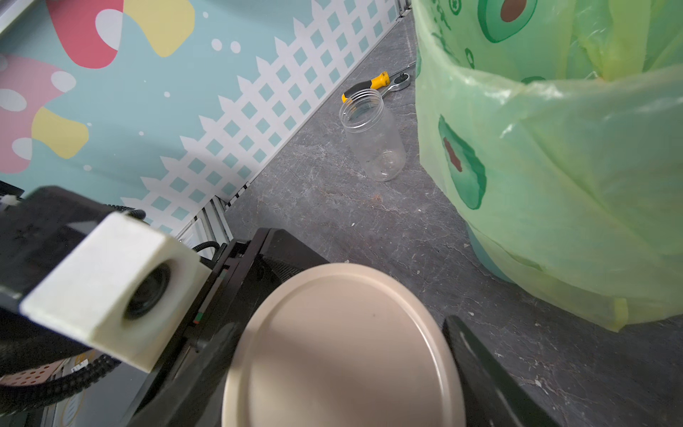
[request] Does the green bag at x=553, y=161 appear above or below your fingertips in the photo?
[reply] above
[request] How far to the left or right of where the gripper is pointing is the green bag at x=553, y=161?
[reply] 7.6 cm right
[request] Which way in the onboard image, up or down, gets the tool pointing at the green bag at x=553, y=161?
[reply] up
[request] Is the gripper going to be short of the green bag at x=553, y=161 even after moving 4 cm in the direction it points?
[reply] no
